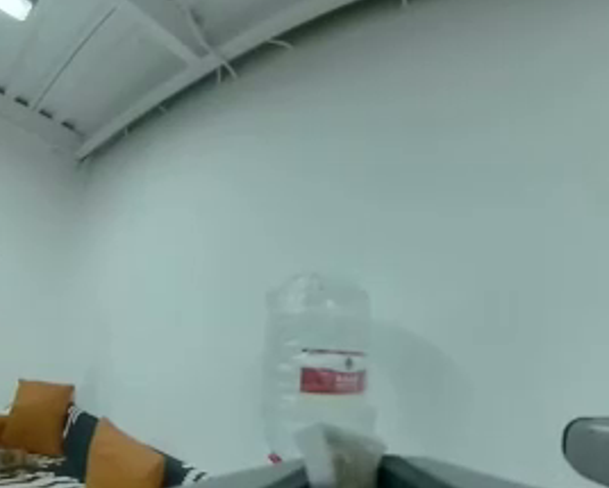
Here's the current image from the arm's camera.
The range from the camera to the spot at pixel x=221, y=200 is one hundred sixty centimetres.
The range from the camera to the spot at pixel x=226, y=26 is one hundred eighty-five centimetres.
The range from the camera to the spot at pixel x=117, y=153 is two hundred sixty-nine centimetres.
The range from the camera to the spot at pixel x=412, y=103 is one hundred seventeen centimetres.
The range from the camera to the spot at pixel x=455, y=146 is one hundred one centimetres.
